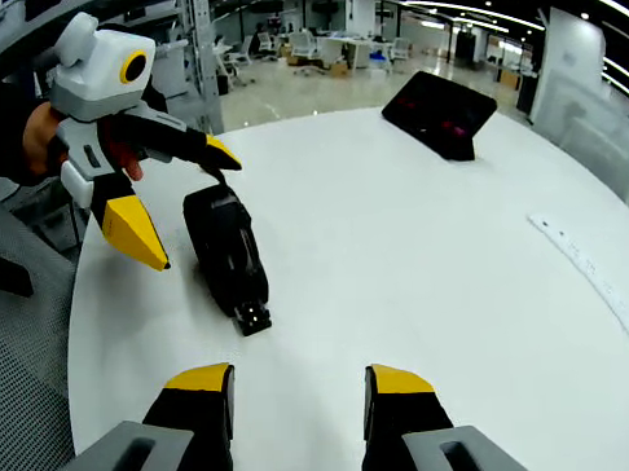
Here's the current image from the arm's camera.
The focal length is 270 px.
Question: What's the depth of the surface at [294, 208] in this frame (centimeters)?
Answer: About 30.8 cm from the camera.

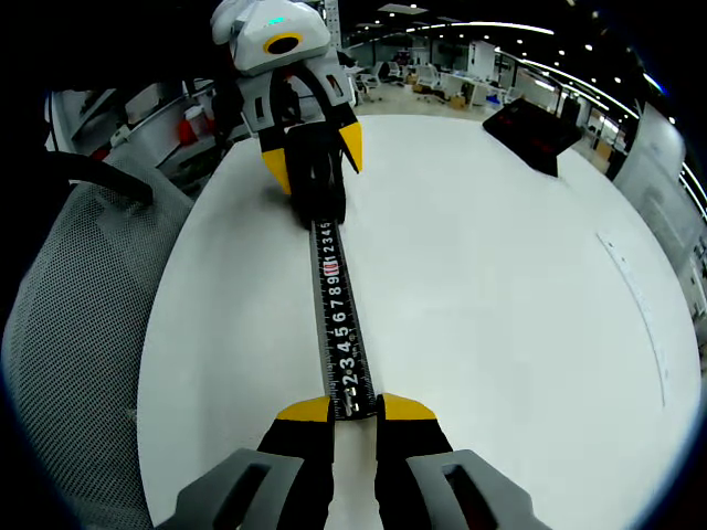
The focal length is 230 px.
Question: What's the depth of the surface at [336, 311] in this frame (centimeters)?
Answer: About 14.8 cm from the camera.

